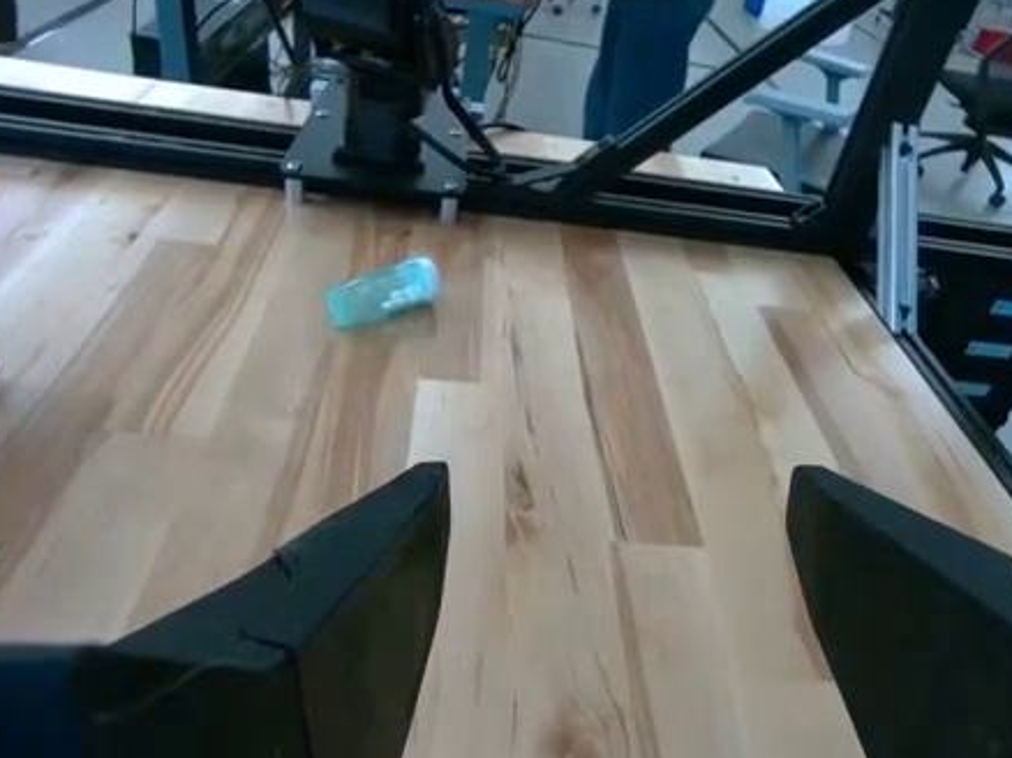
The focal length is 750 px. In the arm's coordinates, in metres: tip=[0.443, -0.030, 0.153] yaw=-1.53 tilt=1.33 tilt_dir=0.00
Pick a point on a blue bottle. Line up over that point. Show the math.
Blue bottle: pixel (389, 292)
Going straight down, the gripper lands: below the picture
Offset right in the picture ≈ -0.089 m
Offset up in the picture ≈ 0.292 m
Picture right, in the arm's axes = (cos(yaw), sin(yaw)) = (cos(-1.53), sin(-1.53)) = (0.041, -0.999)
Picture up, in the arm's axes = (-sin(yaw), cos(yaw)) = (0.999, 0.041)
Move = offset right · picture right + offset up · picture up = -0.089 · (0.041, -0.999) + 0.292 · (0.999, 0.041) = (0.288, 0.101) m
Target = tip + move = (0.443, -0.030) + (0.288, 0.101) = (0.731, 0.071) m
Distance to move = √(0.288² + 0.101²) = 0.305 m
Lined up to begin with (within 0.02 m)? 0.305 ≥ 0.02, so no
